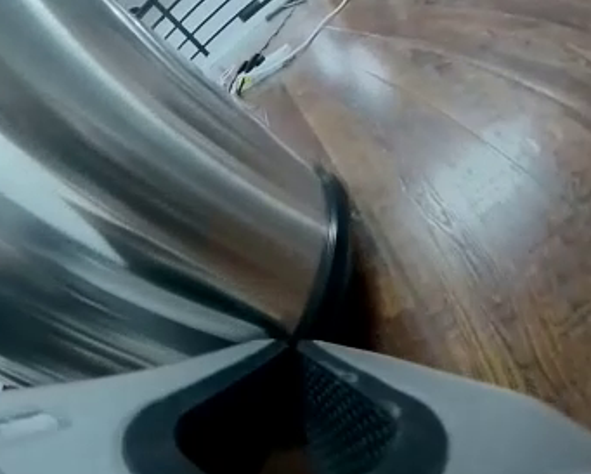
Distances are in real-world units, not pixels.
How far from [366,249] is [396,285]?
0.036 m

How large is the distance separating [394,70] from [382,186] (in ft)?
0.574

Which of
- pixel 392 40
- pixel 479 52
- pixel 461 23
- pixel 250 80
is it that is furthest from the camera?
pixel 250 80

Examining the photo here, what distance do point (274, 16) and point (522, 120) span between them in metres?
2.181

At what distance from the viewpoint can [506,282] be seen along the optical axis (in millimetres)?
112

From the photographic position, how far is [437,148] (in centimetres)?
17.7

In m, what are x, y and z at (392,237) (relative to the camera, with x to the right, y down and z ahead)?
(0.066, 0.001, 0.171)

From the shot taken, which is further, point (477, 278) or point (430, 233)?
point (430, 233)

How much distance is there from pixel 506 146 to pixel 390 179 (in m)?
0.087

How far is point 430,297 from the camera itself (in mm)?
137

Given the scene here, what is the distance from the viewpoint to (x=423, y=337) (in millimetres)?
130

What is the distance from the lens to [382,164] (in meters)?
0.207

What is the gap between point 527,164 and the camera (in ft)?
0.412

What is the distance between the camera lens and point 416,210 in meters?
0.167

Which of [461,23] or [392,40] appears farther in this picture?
[392,40]

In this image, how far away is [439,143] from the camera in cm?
17.8

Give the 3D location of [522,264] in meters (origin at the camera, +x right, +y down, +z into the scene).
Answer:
(0.116, 0.017, 0.110)

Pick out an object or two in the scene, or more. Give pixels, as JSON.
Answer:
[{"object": "basket", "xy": [66, 164]}]
